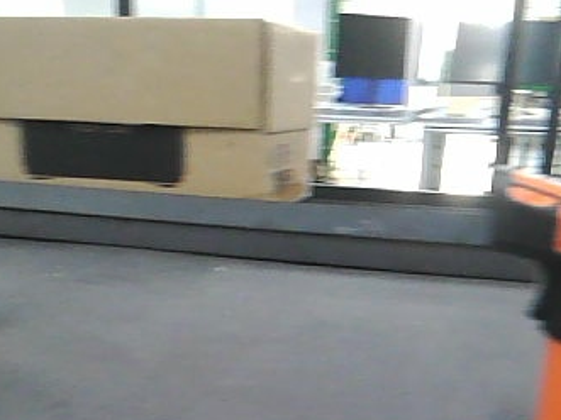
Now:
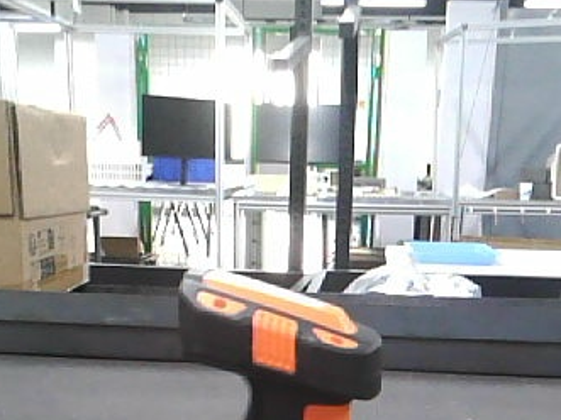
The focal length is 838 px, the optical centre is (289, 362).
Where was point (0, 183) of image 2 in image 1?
[250, 99]
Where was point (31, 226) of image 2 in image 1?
[272, 140]
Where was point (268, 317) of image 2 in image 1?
out of view
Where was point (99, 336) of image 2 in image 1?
[328, 245]
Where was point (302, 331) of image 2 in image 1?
out of view
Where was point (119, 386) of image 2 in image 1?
[352, 291]
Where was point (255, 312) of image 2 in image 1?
out of view
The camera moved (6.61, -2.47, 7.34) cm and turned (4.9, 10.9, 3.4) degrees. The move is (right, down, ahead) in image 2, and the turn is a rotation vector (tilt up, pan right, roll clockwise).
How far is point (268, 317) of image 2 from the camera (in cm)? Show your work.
Match in image 1: out of view, so can't triangulate
Depth ≈ 39.6 cm
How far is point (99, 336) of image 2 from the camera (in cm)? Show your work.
Match in image 1: (328, 245)
Lens distortion: small
Corrected for the turn = (328, 245) rotated by (-4.9, -10.9, -3.4) degrees = (163, 319)
Shift in x = 163 − 99 = 64 px
Pixels from centre = 163 − 289 = -126 px
Depth = (focal length × move right − pixels from centre × move ahead) ÷ shift = (838 × 6.61 − (-126) × 7.34) ÷ 64 = (5539.18 − (-924.84)) ÷ 64 = 6464.02 ÷ 64 = 101.0 cm
